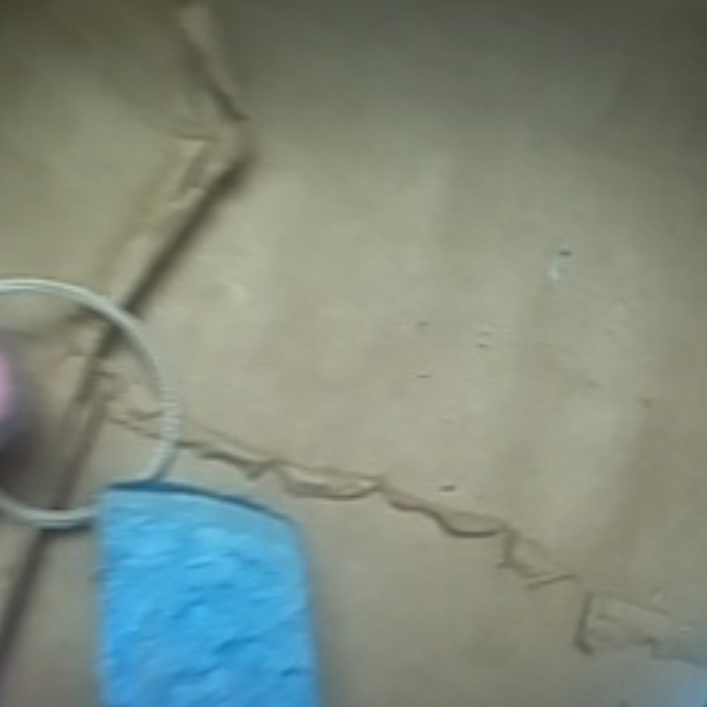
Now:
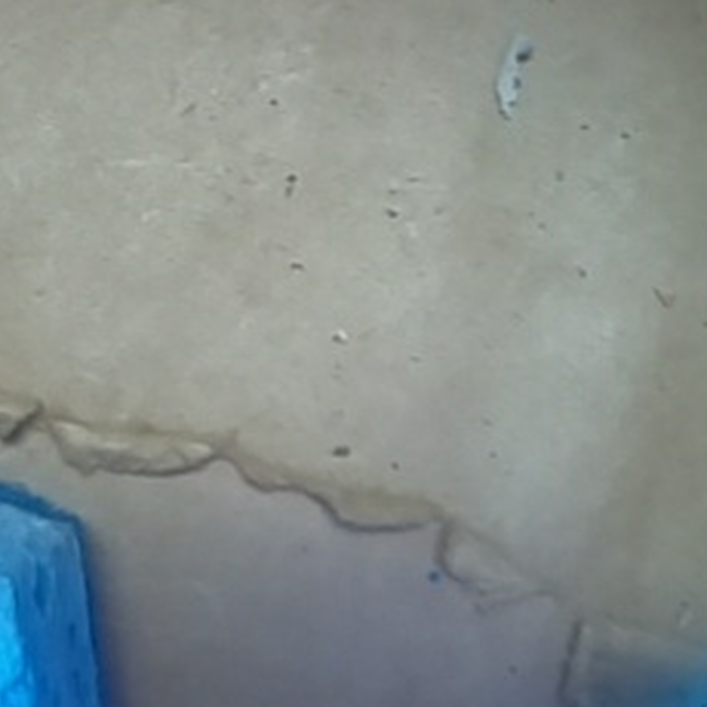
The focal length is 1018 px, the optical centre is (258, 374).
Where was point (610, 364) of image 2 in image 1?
[611, 440]
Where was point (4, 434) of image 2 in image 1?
[250, 472]
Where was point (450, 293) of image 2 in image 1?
[516, 395]
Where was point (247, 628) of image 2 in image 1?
[392, 590]
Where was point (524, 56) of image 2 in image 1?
[565, 253]
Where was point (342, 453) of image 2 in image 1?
[449, 489]
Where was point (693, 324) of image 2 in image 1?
[663, 417]
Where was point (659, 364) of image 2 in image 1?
[641, 441]
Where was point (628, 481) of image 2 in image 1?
[621, 510]
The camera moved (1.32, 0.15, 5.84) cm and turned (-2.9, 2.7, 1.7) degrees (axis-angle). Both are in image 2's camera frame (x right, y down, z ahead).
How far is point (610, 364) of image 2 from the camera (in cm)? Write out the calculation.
In image 1: (611, 440)
Lens distortion: small
Corrected for the turn = (611, 440) rotated by (2.9, -2.7, -1.7) degrees = (559, 378)
Disparity in x = 559 - 610 = -51 px
Pixels from centre = 559 - 258 = 301 px
Depth = (focal length × move right - pixels from centre × move ahead) / disparity = (1018 × 1.32 - 301 × 5.84) / (-51) = (1343.76 - 1757.84) / (-51) = -414.08 / (-51) = 8.1 cm
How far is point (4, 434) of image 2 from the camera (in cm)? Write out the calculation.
In image 1: (250, 472)
Lens distortion: small
Corrected for the turn = (250, 472) rotated by (2.9, -2.7, -1.7) degrees = (204, 421)
Disparity in x = 204 - 4 = 200 px
Pixels from centre = 204 - 258 = -54 px
Depth = (focal length × move right - pixels from centre × move ahead) / disparity = (1018 × 1.32 - (-54) × 5.84) / 200 = (1343.76 - (-315.36)) / 200 = 1659.12 / 200 = 8.3 cm
